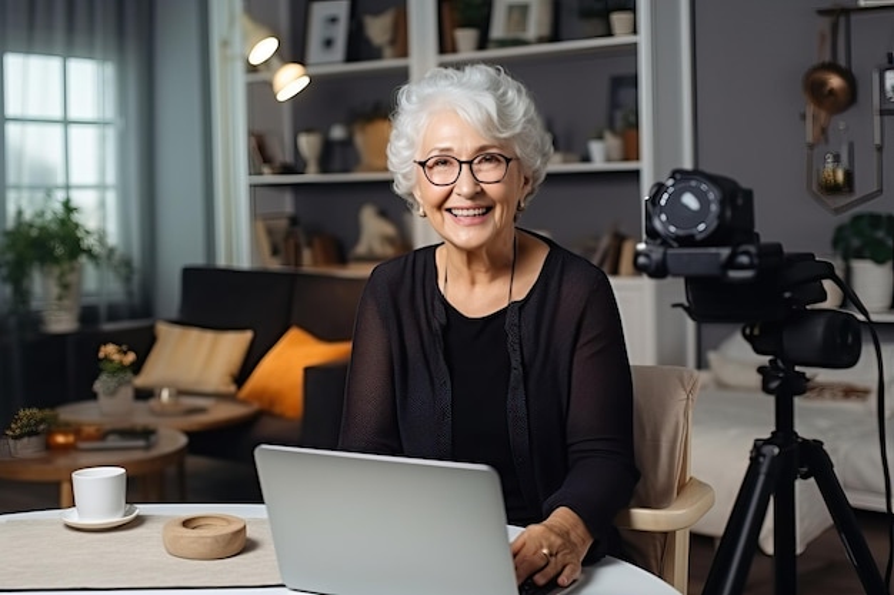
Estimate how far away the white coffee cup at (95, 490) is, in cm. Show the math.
Opposite edges: (73, 492), (126, 492)
Actual size ≈ 6.5 cm
Size in the image = 126 - 73 = 53 px
Focal length ≈ 1290 px
Distance = focal length × actual size / size in the image = 1290 × 6.5 / 53 = 158.2 cm
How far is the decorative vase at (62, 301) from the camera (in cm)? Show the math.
Opposite edges: (62, 265), (62, 332)
Actual size ≈ 23.8 cm
Size in the image = 332 - 265 = 67 px
Distance = focal length × actual size / size in the image = 1290 × 23.8 / 67 = 458.2 cm
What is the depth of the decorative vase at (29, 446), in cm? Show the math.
Opposite edges: (9, 449), (46, 444)
Actual size ≈ 10.1 cm
Size in the image = √((46 - 9)² + (449 - 444)²) = 37 px
Distance = focal length × actual size / size in the image = 1290 × 10.1 / 37 = 352.1 cm
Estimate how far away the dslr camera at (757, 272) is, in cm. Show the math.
Opposite edges: (651, 188), (852, 367)
Actual size ≈ 29.1 cm
Size in the image = √((852 - 651)² + (367 - 188)²) = 269 px
Distance = focal length × actual size / size in the image = 1290 × 29.1 / 269 = 139.6 cm
